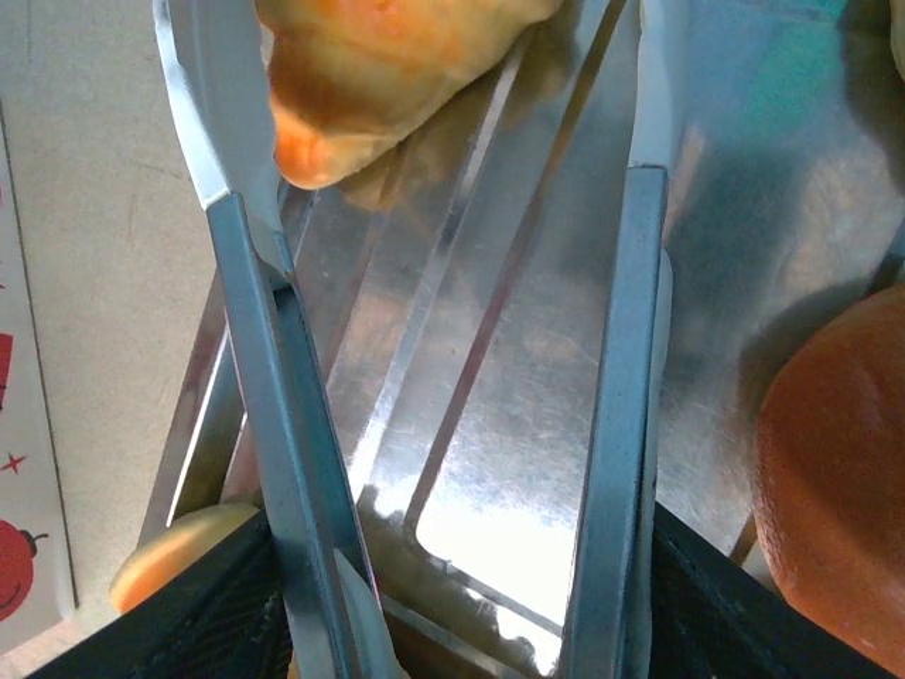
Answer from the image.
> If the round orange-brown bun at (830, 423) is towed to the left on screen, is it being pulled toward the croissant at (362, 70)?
yes
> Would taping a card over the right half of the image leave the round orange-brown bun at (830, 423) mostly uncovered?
no
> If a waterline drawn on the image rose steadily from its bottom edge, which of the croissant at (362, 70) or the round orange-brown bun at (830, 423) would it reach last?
the croissant
